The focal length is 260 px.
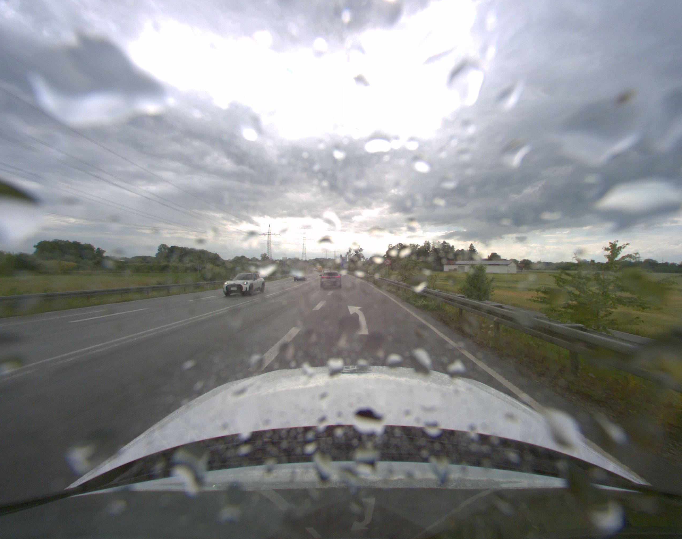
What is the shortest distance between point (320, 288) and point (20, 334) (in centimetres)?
1500

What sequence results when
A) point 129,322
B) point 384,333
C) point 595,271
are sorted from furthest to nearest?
1. point 595,271
2. point 129,322
3. point 384,333

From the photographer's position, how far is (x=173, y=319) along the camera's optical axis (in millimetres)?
8510

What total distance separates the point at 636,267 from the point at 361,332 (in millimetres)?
14723

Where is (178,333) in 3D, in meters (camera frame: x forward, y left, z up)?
(6.54, 4.06, -1.58)

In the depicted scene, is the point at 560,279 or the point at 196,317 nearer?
the point at 196,317

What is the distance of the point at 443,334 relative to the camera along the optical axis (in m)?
5.79

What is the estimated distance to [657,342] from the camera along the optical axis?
691 inches

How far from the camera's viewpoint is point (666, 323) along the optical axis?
20997 millimetres

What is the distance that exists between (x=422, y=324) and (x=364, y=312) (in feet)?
8.44

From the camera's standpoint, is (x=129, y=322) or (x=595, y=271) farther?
(x=595, y=271)

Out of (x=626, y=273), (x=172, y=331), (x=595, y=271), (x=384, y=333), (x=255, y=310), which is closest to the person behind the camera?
(x=384, y=333)

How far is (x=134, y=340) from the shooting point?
5.98 meters

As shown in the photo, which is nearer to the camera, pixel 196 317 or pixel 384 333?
pixel 384 333

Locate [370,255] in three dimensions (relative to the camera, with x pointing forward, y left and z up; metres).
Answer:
(24.45, -2.87, 1.27)

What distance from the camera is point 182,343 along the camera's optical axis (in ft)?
18.3

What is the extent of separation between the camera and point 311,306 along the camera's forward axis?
35.9ft

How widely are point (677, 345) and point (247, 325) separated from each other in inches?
1083

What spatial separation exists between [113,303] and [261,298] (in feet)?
25.3

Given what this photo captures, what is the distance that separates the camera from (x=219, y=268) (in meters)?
73.0

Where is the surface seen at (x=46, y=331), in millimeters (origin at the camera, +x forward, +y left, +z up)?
(7276, 8069, -1674)

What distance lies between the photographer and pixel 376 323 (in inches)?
283

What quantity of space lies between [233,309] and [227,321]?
278 centimetres
